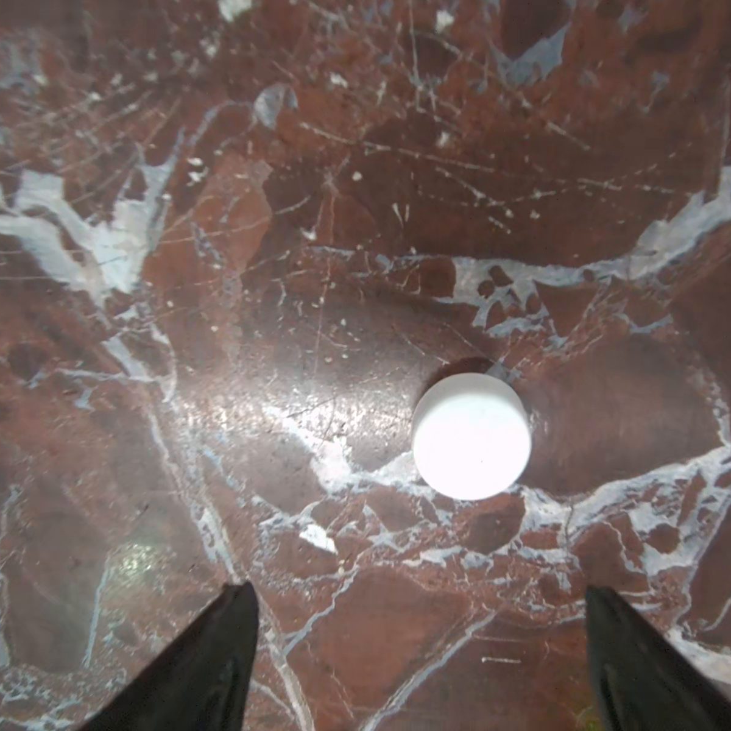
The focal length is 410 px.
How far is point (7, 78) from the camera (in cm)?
11.0
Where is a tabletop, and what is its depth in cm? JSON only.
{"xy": [98, 444], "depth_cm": 15.0}
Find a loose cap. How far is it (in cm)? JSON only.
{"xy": [471, 437], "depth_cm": 13.4}
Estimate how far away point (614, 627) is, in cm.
8.0
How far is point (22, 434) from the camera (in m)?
0.149
